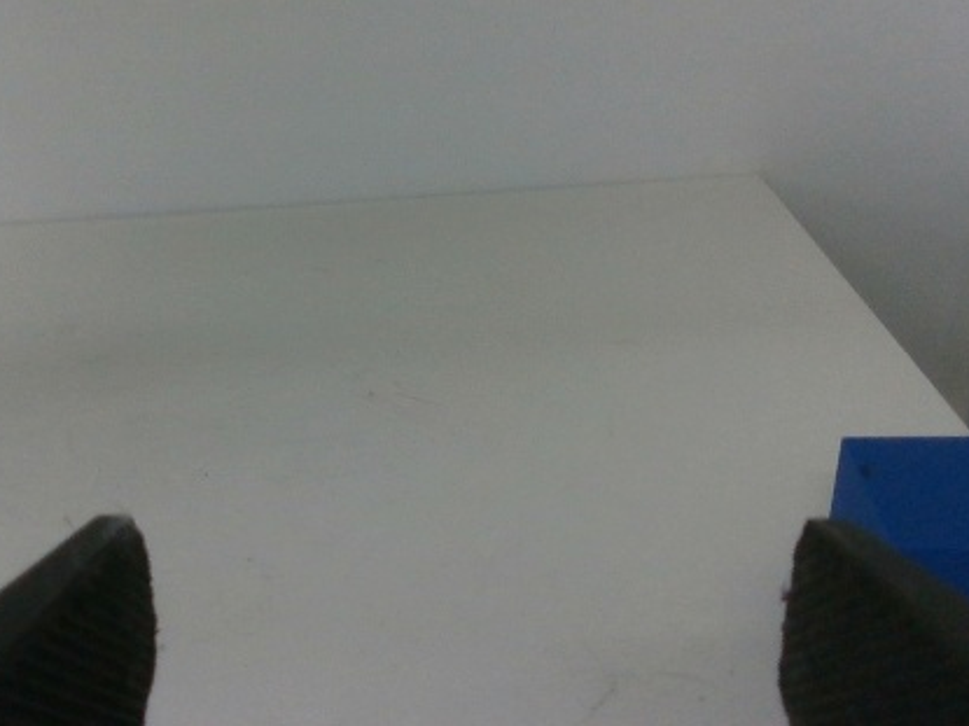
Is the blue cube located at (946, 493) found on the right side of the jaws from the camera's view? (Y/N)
Y.
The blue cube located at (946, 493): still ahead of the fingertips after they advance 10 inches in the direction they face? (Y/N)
N.
